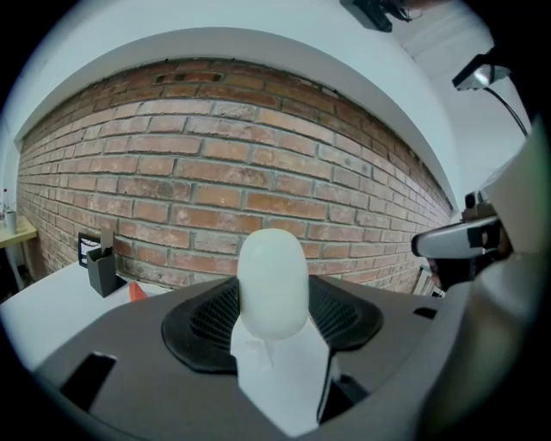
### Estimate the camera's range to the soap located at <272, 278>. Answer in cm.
About 8.7 centimetres

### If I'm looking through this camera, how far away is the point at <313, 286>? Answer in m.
About 0.084 metres

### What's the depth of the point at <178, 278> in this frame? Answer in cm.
About 28.4 centimetres

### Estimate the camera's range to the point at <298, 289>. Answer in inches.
About 3.5 inches

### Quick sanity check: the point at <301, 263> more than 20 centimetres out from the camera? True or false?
False

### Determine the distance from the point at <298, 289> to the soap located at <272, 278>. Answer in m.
About 0.021 metres

